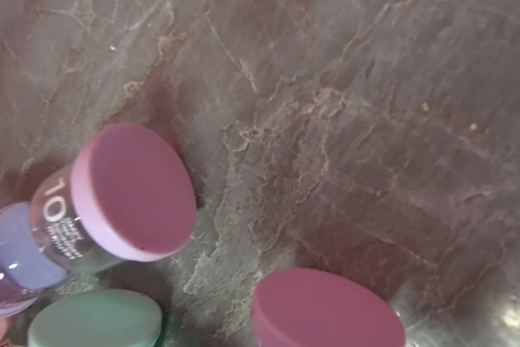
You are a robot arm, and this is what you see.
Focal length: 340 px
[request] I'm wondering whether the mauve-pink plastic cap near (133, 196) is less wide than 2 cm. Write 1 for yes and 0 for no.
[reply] 0
